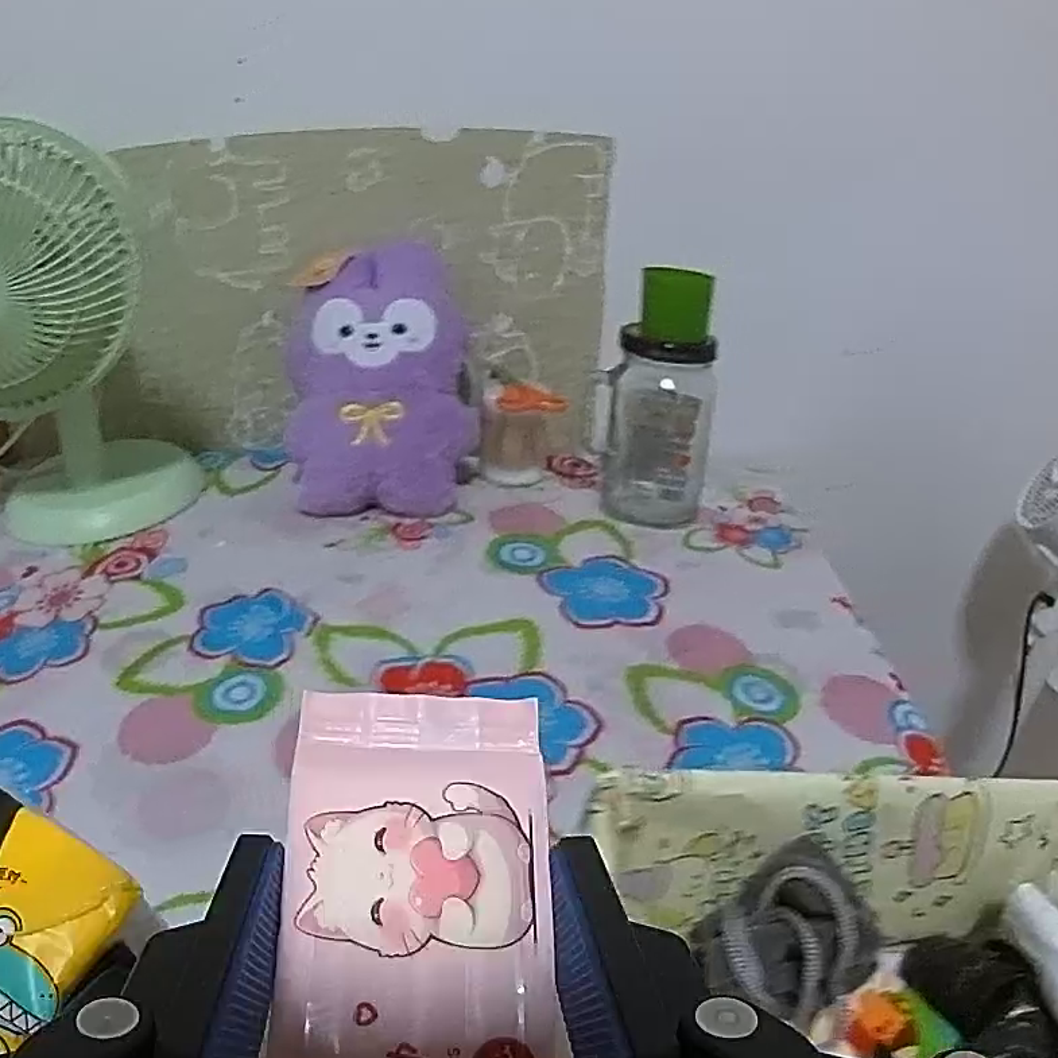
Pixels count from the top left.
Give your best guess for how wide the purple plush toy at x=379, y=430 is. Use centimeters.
About 12.6 centimeters.
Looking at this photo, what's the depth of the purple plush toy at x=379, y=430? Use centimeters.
About 57.8 centimeters.
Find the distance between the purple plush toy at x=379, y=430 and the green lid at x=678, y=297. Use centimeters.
About 23.1 centimeters.
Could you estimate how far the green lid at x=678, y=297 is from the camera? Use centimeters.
About 50.7 centimeters.
